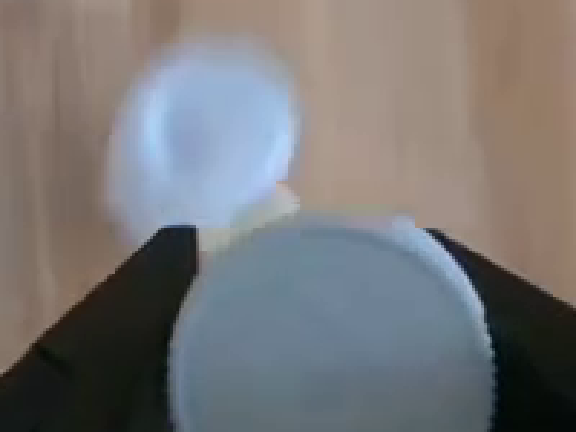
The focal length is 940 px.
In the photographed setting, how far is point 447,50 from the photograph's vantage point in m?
0.24

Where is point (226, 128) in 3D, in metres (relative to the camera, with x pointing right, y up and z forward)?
(-0.011, 0.016, 0.165)

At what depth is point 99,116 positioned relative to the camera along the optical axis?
0.22 meters

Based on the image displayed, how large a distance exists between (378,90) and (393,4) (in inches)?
0.96

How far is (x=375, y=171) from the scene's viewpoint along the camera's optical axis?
0.23 meters

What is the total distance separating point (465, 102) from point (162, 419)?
0.596 ft

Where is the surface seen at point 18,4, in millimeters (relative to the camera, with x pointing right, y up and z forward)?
(-65, 51, 217)

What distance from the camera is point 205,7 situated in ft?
0.75

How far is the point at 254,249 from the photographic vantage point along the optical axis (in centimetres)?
7.3

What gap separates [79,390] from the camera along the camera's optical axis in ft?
0.23

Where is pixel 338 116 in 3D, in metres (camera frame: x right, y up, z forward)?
(0.012, 0.025, 0.233)

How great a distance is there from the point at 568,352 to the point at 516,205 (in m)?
0.17

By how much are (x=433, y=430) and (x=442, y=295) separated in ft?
0.03

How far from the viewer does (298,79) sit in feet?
0.76

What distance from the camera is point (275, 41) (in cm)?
23.2

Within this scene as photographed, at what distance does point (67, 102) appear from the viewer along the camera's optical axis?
21.7 centimetres
